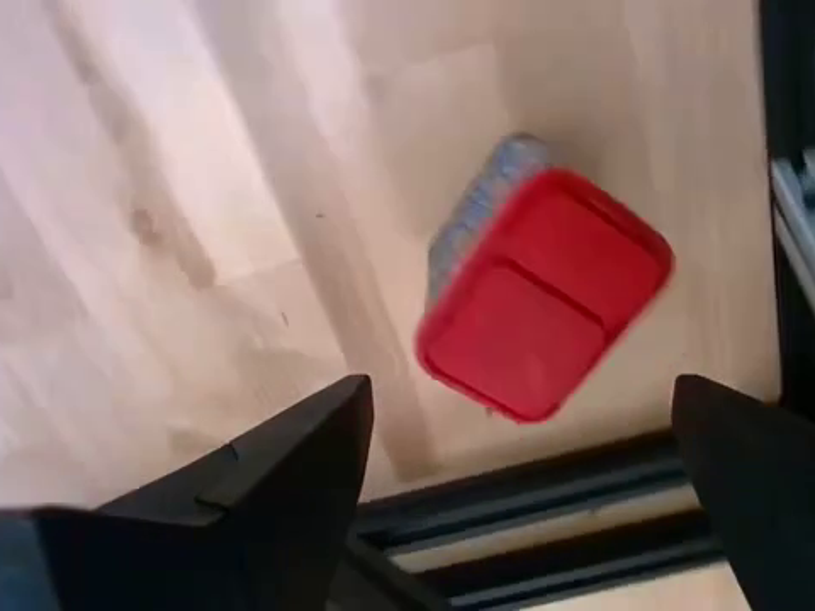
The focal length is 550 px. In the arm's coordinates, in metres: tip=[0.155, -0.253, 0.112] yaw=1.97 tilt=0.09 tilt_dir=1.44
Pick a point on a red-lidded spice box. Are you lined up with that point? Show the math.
Red-lidded spice box: at (542, 297)
Where the gripper would land: (498, 329)
Error right in the picture ≈ 0.011 m
Error up in the picture ≈ 0.008 m
Picture right, in the arm's axes = (cos(yaw), sin(yaw)) = (cos(1.97), sin(1.97)) = (-0.389, 0.921)
Picture up, in the arm's axes = (-sin(yaw), cos(yaw)) = (-0.921, -0.389)
Move = error right · picture right + error up · picture up = 0.011 · (-0.389, 0.921) + 0.008 · (-0.921, -0.389) = (-0.012, 0.007) m
Target = tip + move = (0.155, -0.253) + (-0.012, 0.007) = (0.143, -0.246) m
Length of the move = √((-0.012)² + 0.007²) = 0.014 m
Lined up (within 0.02 m)? 0.014 < 0.02, so yes
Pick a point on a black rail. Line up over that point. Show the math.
Black rail: at (795, 348)
Where the gripper would land: (498, 329)
Error right in the picture ≈ 0.142 m
Error up in the picture ≈ -0.048 m
Picture right, in the arm's axes = (cos(yaw), sin(yaw)) = (cos(1.97), sin(1.97)) = (-0.389, 0.921)
Picture up, in the arm's axes = (-sin(yaw), cos(yaw)) = (-0.921, -0.389)
Move = error right · picture right + error up · picture up = 0.142 · (-0.389, 0.921) + (-0.048) · (-0.921, -0.389) = (-0.011, 0.149) m
Target = tip + move = (0.155, -0.253) + (-0.011, 0.149) = (0.144, -0.104) m
Length of the move = √((-0.011)² + 0.149²) = 0.149 m
Lined up before the move (within 0.02 m)? 0.149 ≥ 0.02, so no
